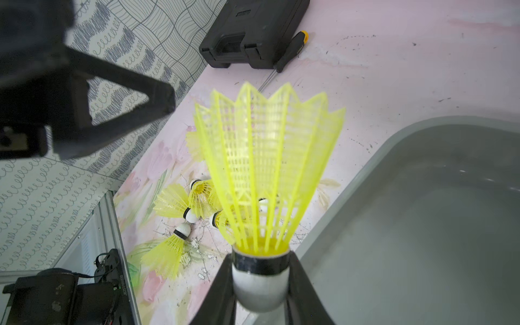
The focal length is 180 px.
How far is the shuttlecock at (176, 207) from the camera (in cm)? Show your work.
True size ~ 5.4 cm
Opposite edges: (162, 216), (188, 200)
Size in the image = sqrt((188 - 162)**2 + (216 - 200)**2) = 31 px
Distance = focal length * true size / size in the image = 180 * 5.4 / 31 = 31.4 cm
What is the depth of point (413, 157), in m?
0.20
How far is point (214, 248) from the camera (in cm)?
30.0
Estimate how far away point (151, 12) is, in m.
0.46
